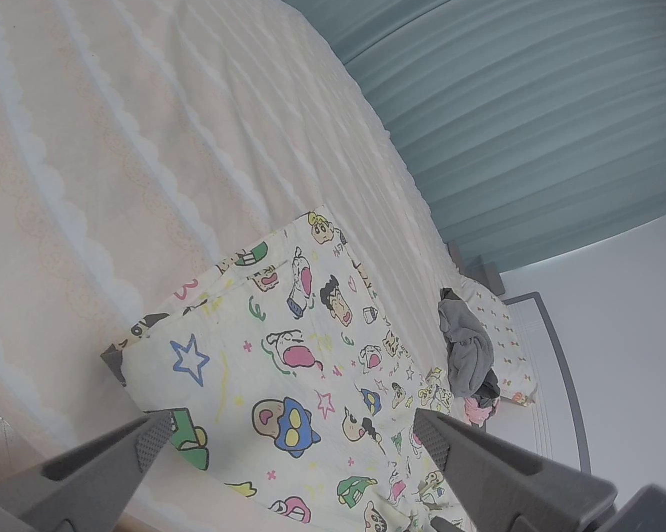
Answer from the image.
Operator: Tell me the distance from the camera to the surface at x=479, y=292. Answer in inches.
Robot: approximately 51.7 inches
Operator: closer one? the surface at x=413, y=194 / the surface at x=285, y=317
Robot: the surface at x=285, y=317
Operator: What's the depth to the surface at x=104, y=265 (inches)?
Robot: approximately 4.4 inches
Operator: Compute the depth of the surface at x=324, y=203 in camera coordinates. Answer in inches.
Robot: approximately 14.2 inches
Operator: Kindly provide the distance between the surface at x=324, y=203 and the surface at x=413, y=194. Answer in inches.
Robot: approximately 33.6 inches
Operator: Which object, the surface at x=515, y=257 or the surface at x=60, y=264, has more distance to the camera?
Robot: the surface at x=515, y=257
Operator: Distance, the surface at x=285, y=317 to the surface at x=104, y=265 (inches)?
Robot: approximately 5.3 inches
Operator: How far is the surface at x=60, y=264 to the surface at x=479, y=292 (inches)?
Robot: approximately 60.6 inches
